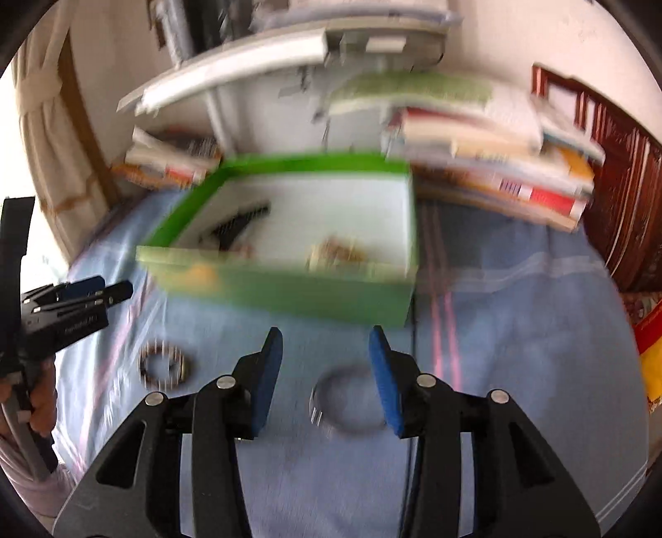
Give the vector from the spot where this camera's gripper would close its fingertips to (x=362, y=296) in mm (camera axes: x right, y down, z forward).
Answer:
(24, -17, 52)

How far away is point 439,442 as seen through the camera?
1.86 inches

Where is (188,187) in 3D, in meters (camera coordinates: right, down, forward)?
(-0.290, -0.170, 0.457)

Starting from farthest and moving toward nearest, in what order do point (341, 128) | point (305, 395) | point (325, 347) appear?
point (341, 128), point (325, 347), point (305, 395)

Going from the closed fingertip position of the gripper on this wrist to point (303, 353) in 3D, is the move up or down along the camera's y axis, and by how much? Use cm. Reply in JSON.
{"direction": "down", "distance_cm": 3.4}

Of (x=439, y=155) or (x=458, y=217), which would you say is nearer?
(x=439, y=155)

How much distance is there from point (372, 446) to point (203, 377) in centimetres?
15.4

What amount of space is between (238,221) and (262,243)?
5.2 centimetres

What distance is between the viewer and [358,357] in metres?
0.197

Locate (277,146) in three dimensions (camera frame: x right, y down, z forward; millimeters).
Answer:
(-117, -285, 540)

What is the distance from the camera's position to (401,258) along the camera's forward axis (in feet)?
0.860

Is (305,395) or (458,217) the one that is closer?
(305,395)

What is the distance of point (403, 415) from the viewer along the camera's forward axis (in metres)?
0.060

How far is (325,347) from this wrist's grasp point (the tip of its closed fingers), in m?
0.084

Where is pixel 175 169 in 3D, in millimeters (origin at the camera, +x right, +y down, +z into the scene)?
(-321, -210, 439)

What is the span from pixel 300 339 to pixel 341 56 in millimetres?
267

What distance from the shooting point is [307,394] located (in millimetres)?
180

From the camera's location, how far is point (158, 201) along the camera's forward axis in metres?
0.454

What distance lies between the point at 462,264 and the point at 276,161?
27.0 centimetres

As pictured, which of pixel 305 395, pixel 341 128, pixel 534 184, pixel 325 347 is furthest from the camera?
pixel 341 128

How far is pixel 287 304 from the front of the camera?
21.3cm

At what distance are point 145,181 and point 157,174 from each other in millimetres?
54

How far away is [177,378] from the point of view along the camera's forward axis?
0.190m

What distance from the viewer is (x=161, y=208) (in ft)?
1.417

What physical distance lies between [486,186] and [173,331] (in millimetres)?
424

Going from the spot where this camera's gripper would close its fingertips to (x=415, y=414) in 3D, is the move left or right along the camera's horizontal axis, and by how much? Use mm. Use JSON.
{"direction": "right", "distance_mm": 24}

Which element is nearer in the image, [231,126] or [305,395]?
[305,395]
